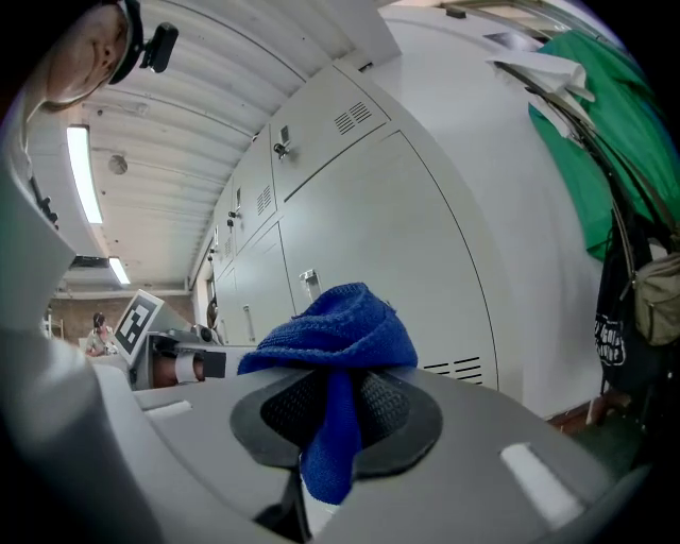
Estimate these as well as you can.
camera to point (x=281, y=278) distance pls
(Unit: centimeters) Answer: Point (x=281, y=278) sits about 33.0 cm away.
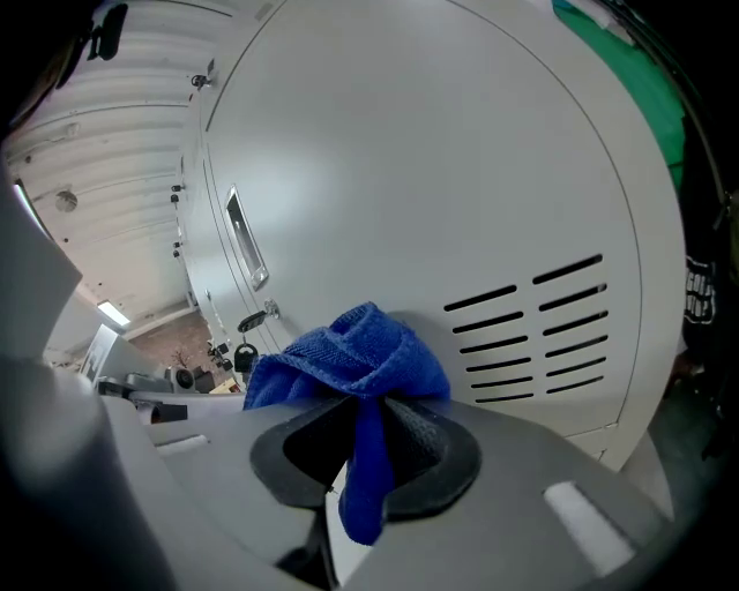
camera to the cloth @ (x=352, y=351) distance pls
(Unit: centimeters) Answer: The cloth @ (x=352, y=351) sits about 8.3 cm away.
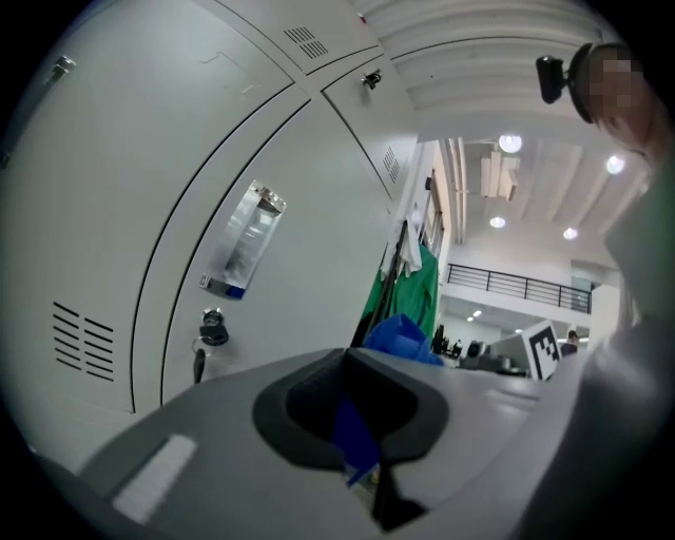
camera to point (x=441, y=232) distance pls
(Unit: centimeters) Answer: Point (x=441, y=232) sits about 503.5 cm away.
